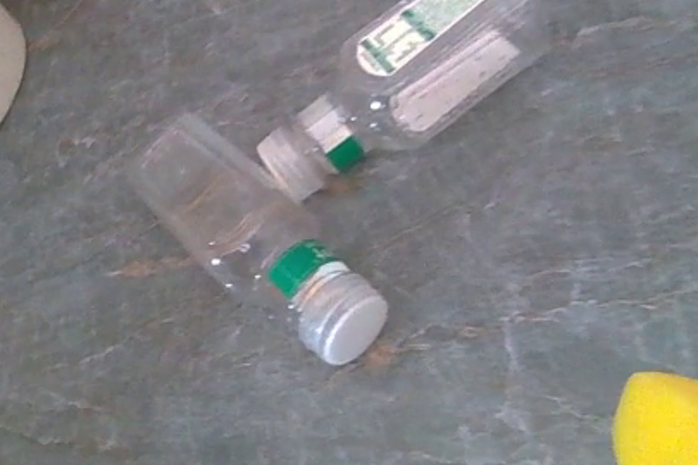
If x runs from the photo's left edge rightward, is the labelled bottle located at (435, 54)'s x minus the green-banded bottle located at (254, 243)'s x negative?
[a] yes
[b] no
[b] no
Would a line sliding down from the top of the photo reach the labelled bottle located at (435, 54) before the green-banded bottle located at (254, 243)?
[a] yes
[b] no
[a] yes
